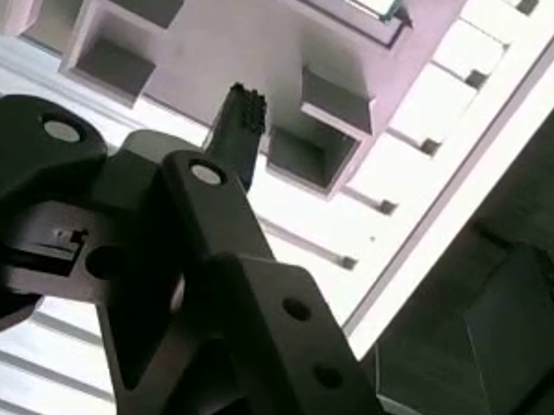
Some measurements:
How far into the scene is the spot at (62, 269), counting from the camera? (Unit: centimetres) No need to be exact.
11

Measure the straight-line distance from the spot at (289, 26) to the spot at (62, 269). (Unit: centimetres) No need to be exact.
24

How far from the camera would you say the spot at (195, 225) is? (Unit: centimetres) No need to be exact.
10

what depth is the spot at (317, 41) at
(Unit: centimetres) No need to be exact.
33

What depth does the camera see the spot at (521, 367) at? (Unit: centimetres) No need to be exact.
13

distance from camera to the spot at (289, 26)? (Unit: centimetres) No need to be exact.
33

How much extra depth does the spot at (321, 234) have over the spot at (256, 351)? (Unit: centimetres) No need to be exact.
31

